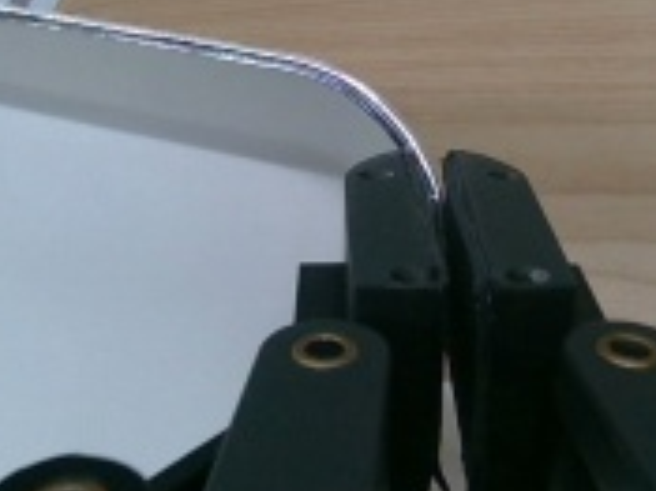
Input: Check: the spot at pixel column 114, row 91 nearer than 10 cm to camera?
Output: no
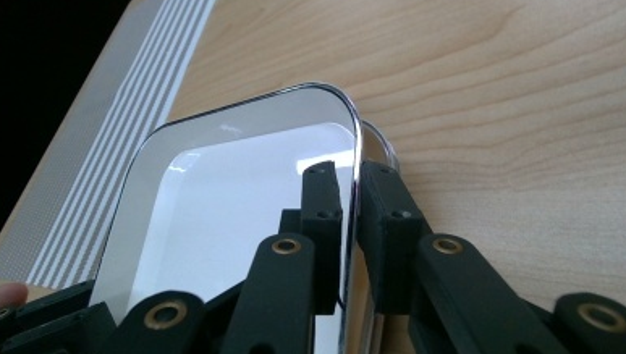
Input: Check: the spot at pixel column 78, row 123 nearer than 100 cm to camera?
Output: yes
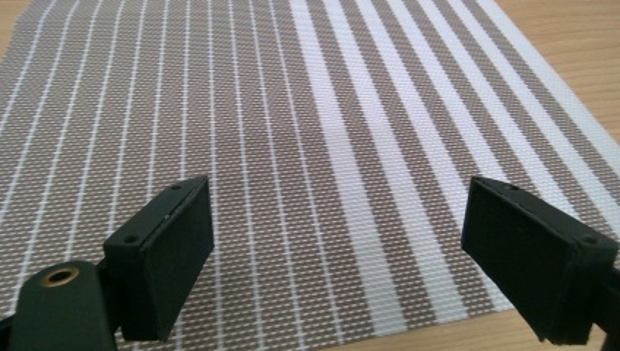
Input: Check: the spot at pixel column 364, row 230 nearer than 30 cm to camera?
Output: yes
